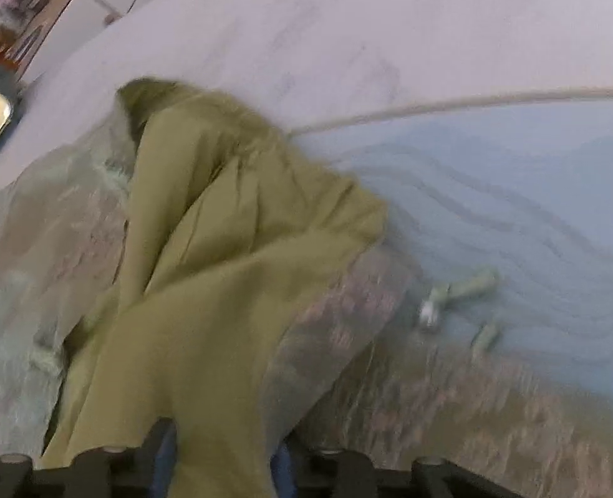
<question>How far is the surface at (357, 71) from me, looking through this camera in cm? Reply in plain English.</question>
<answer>I'd say 25.3 cm.</answer>
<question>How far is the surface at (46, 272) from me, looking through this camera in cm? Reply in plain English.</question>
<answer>I'd say 29.3 cm.</answer>
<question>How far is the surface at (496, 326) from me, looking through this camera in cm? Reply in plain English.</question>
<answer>I'd say 16.0 cm.</answer>
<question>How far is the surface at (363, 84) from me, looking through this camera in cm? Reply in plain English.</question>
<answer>I'd say 24.6 cm.</answer>
